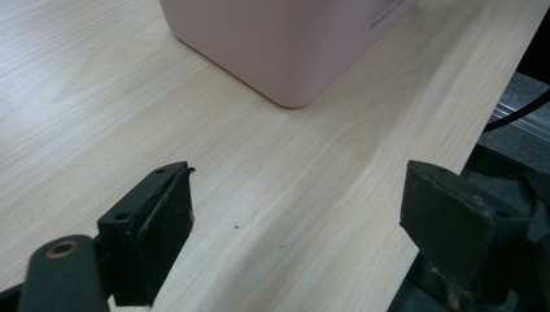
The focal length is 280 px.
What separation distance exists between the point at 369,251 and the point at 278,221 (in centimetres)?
5.0

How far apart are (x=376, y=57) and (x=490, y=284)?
20.7 centimetres

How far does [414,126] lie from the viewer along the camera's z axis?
0.644ft

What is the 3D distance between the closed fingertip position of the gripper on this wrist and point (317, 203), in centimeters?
5.5

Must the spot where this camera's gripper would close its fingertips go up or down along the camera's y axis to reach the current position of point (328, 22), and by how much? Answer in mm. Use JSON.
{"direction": "up", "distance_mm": 77}

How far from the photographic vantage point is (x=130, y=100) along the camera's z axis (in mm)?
198

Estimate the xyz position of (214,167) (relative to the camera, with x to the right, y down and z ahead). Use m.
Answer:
(-0.036, 0.007, 0.172)

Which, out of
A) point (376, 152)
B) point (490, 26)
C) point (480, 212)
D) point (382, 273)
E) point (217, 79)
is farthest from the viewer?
point (490, 26)

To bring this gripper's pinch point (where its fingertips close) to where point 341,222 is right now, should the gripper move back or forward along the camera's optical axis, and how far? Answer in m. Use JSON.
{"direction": "forward", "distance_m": 0.043}

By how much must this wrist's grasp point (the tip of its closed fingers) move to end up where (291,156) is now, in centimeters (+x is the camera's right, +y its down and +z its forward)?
(0.0, -0.6, 6.6)

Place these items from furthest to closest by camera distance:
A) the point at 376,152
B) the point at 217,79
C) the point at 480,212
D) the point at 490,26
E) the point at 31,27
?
the point at 490,26, the point at 31,27, the point at 217,79, the point at 376,152, the point at 480,212

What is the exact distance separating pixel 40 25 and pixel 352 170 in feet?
0.927

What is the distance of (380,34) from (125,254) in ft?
0.826

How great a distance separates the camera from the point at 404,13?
262mm

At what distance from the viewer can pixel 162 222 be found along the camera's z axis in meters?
0.076

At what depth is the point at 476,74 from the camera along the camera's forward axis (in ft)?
0.754

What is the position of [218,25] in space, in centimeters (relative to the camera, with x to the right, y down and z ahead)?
(-3.6, -8.4, 18.1)

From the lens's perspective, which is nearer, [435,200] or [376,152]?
[435,200]

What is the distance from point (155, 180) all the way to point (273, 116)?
0.123 meters

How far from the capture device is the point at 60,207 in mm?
155

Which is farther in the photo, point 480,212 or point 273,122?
point 273,122

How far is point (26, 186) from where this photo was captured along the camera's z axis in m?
0.161

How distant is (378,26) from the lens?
0.221 metres

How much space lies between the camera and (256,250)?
0.146 m

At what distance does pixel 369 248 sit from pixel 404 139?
0.268 ft

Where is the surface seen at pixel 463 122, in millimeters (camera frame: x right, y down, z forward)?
(137, -23, 200)

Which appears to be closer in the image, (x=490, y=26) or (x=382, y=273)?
(x=382, y=273)
